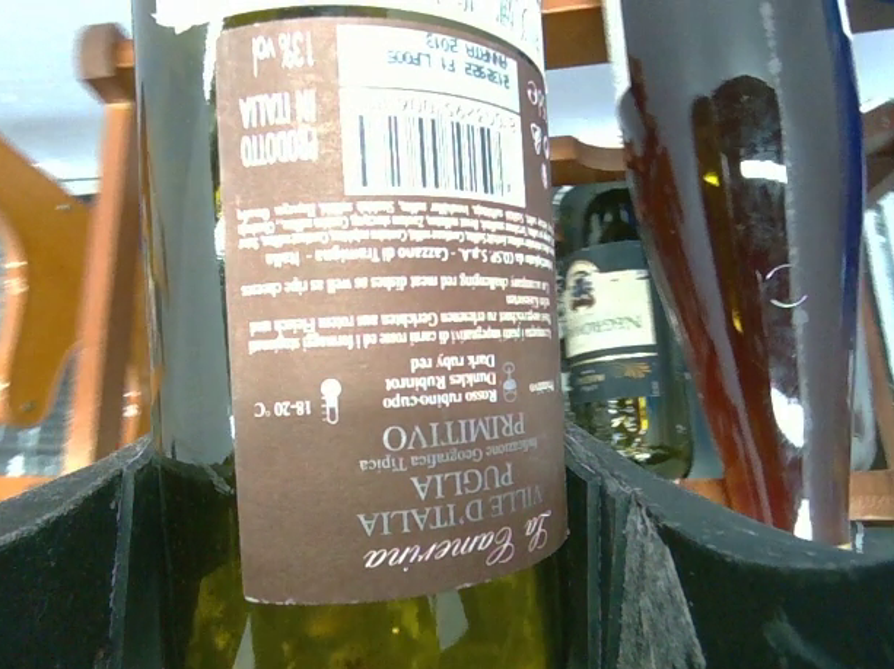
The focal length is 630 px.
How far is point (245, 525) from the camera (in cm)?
8.6
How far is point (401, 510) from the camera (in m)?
0.084
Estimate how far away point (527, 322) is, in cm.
9.7
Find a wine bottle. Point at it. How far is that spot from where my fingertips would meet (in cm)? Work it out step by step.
Where the fingertips would meet: at (374, 431), depth ≈ 14.9 cm
Wine bottle: at (358, 392), depth ≈ 8.4 cm
Ahead = object depth - fingertip depth = 8.4 - 14.9 = -6.5 cm
Right of the fingertips ≈ 0.1 cm
Down from the fingertips ≈ -1.3 cm
Straight-line distance = sqrt(ahead^2 + right^2 + down^2) = sqrt((-6.5)^2 + 0.1^2 + (-1.3)^2) = 6.6 cm
